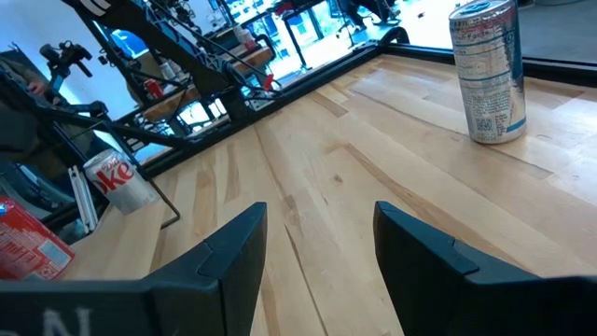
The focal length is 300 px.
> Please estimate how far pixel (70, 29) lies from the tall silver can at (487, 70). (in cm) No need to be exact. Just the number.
349
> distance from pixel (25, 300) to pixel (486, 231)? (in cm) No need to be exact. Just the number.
28
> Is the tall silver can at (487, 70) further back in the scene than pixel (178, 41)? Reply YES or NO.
NO.
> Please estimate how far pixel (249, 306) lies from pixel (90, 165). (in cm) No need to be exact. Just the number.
53
